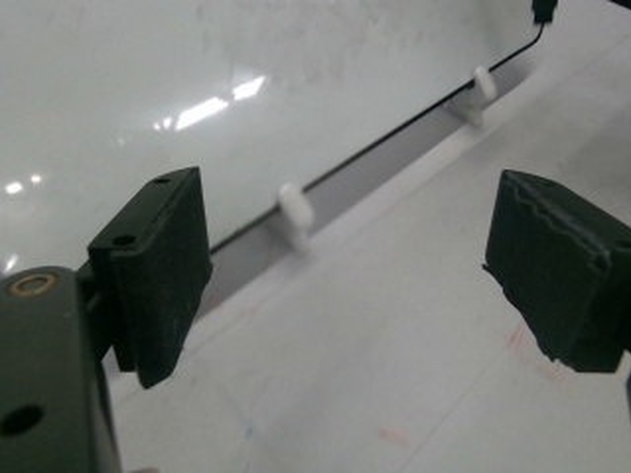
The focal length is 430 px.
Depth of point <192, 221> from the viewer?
about 9.8 cm
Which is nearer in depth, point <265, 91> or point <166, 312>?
point <166, 312>
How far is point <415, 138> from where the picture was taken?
about 28.9 cm
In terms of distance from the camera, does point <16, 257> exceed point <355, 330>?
no
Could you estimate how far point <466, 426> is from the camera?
about 17.7 cm
